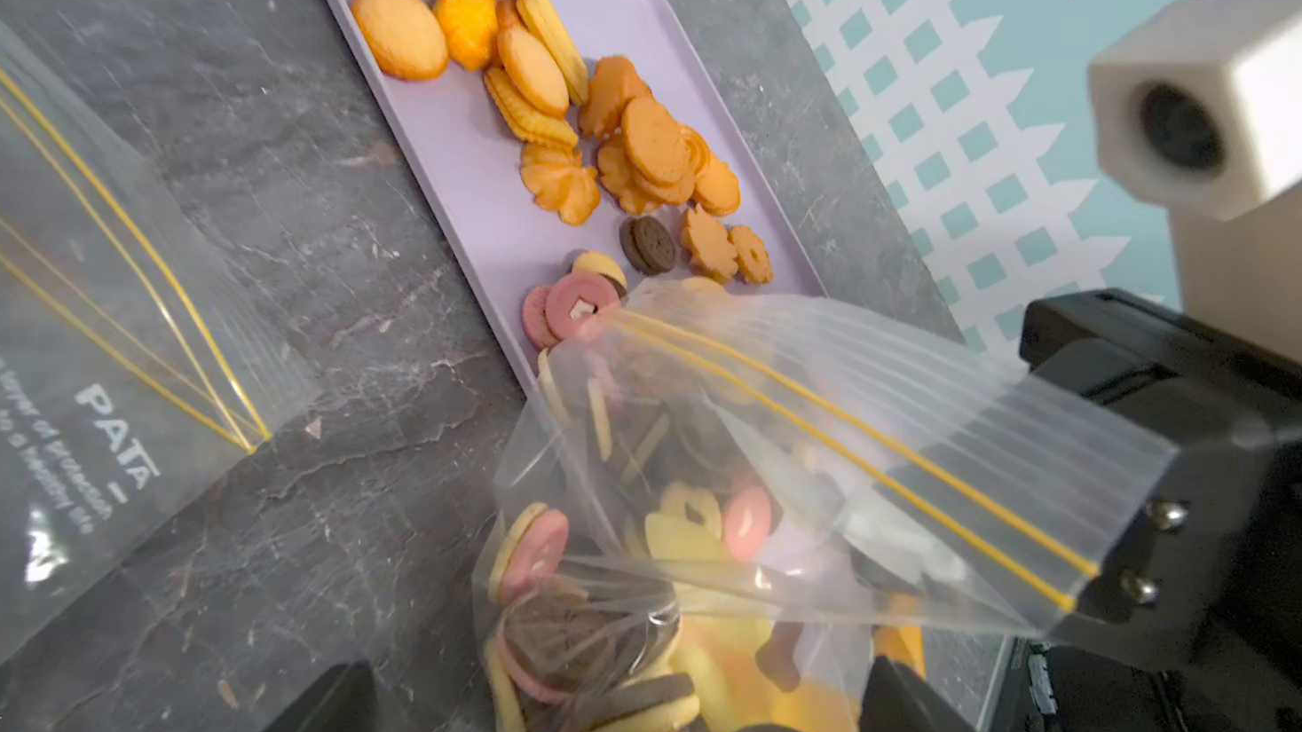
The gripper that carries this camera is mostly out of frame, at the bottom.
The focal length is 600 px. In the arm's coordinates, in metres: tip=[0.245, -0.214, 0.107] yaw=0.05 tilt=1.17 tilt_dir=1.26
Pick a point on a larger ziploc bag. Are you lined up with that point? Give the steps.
Larger ziploc bag: at (23, 369)
Where the gripper would land if lowered vertically: (382, 726)
Gap right in the picture ≈ -0.094 m
Gap up in the picture ≈ 0.053 m
Picture right, in the arm's axes = (cos(yaw), sin(yaw)) = (cos(0.05), sin(0.05)) = (0.999, 0.050)
Picture up, in the arm's axes = (-sin(yaw), cos(yaw)) = (-0.050, 0.999)
Move = gap right × picture right + gap up × picture up = -0.094 × (0.999, 0.050) + 0.053 × (-0.050, 0.999) = (-0.097, 0.048) m
Goal = tip + move = (0.245, -0.214) + (-0.097, 0.048) = (0.148, -0.166) m
Distance to move = √((-0.097)² + 0.048²) = 0.108 m
Lined up (within 0.02 m)? 0.108 ≥ 0.02, so no
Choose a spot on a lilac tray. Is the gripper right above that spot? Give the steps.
Lilac tray: at (514, 247)
Where the gripper would land if lowered vertically: (382, 726)
Gap right in the picture ≈ 0.019 m
Gap up in the picture ≈ 0.167 m
Picture right, in the arm's axes = (cos(yaw), sin(yaw)) = (cos(0.05), sin(0.05)) = (0.999, 0.050)
Picture up, in the arm's axes = (-sin(yaw), cos(yaw)) = (-0.050, 0.999)
Move = gap right × picture right + gap up × picture up = 0.019 × (0.999, 0.050) + 0.167 × (-0.050, 0.999) = (0.011, 0.168) m
Goal = tip + move = (0.245, -0.214) + (0.011, 0.168) = (0.256, -0.046) m
Distance to move = √(0.011² + 0.168²) = 0.168 m
Lined up (within 0.02 m)? 0.168 ≥ 0.02, so no
